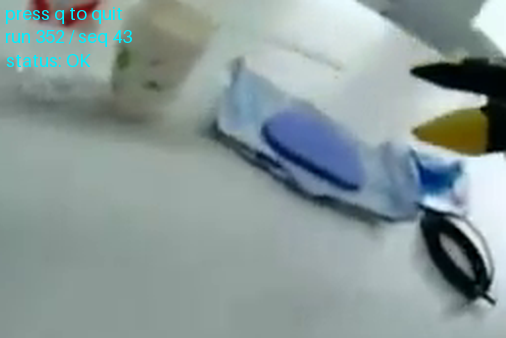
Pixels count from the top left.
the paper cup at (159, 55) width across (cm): 6
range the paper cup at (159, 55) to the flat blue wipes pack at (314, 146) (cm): 18
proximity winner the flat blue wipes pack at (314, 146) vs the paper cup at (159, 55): paper cup
